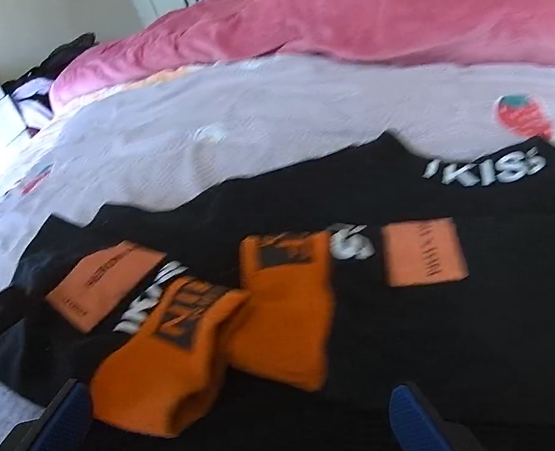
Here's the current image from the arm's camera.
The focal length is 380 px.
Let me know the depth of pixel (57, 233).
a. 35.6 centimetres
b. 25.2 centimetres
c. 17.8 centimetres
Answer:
b
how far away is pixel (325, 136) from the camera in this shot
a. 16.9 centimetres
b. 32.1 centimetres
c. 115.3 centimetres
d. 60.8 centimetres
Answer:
b
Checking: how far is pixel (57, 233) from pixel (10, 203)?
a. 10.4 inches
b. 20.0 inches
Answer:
a
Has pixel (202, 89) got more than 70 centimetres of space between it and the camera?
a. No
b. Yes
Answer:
a
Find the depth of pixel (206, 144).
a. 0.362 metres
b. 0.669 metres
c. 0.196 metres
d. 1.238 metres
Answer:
a
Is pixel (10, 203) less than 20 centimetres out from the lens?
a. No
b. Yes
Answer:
a
